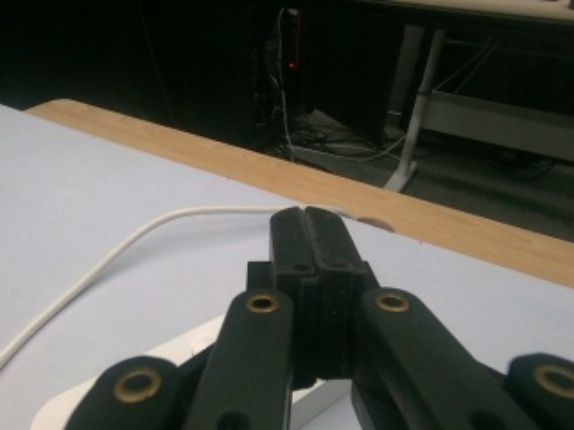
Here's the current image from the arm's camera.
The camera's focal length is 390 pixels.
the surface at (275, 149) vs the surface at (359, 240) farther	The surface at (275, 149).
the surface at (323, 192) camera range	44 cm.
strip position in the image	(191, 343)
